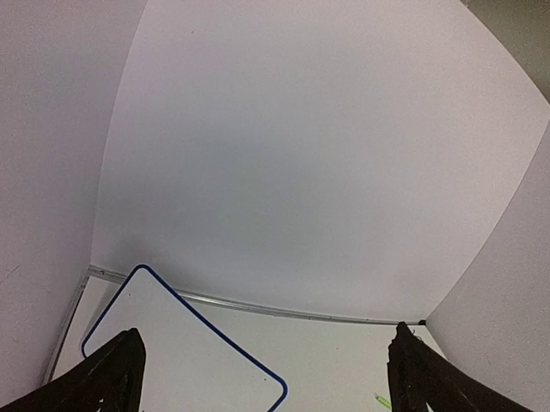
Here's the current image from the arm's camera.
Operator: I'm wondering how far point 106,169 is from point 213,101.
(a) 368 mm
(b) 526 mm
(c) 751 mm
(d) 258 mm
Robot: (d) 258 mm
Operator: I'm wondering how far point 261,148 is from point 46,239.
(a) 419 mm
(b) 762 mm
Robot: (a) 419 mm
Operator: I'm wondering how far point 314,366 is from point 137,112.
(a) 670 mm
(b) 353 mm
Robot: (a) 670 mm
